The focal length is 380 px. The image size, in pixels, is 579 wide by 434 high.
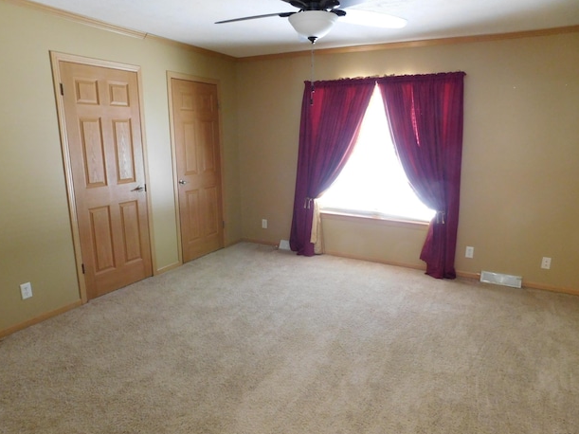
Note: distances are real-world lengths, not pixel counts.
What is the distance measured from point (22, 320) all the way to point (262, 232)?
2.92 m

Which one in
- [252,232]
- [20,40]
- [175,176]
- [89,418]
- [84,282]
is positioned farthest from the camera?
[252,232]

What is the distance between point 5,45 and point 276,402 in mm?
3078

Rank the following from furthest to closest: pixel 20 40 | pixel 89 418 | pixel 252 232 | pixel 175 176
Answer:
pixel 252 232, pixel 175 176, pixel 20 40, pixel 89 418

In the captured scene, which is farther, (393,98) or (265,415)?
(393,98)

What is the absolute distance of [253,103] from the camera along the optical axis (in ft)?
16.5

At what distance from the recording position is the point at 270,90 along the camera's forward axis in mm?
4858

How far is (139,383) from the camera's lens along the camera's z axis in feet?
7.78

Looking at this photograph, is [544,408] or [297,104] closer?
[544,408]

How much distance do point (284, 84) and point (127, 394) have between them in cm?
377

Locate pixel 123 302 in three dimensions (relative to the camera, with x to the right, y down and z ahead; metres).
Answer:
(-1.51, 0.78, 3.50)

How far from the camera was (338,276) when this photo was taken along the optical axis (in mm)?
4107

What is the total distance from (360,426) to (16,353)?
93.8 inches

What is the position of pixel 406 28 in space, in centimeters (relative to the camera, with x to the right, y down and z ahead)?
(106, -171, 348)

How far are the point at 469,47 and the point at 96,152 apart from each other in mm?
3651

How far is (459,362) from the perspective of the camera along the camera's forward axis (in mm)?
2562

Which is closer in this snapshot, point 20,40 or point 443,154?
point 20,40

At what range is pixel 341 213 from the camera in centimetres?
469

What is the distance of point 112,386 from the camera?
2341mm

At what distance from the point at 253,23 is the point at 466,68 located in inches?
83.1

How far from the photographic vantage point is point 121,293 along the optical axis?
3701 millimetres

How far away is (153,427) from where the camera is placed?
201 cm

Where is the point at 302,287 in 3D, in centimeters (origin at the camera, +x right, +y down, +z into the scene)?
(13, 70, 381)
